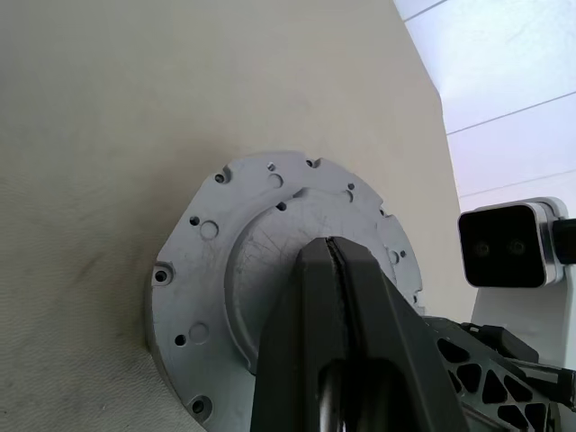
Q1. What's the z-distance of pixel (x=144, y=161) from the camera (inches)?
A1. It's roughly 4.7 in from the lens.

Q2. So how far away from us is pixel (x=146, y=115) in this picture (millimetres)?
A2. 124 mm, roughly.

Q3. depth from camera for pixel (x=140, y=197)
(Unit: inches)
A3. 4.5 in, roughly.

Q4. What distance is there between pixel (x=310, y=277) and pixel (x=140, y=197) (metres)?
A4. approx 0.069 m

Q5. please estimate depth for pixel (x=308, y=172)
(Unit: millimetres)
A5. That's 118 mm.

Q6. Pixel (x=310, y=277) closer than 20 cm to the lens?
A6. Yep.

